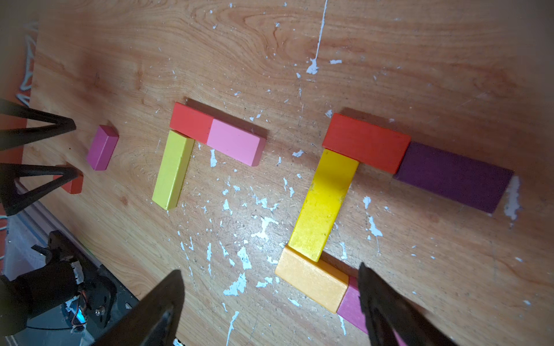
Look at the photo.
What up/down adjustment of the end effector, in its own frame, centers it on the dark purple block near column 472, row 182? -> up by 22 mm
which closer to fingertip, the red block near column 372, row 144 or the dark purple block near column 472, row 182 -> red block
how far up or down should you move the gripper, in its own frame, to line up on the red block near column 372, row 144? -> up by 35 mm
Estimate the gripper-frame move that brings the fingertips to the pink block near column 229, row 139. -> left by 45 mm; up by 23 mm; forward by 131 mm
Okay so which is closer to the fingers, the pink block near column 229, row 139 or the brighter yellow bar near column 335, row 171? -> brighter yellow bar
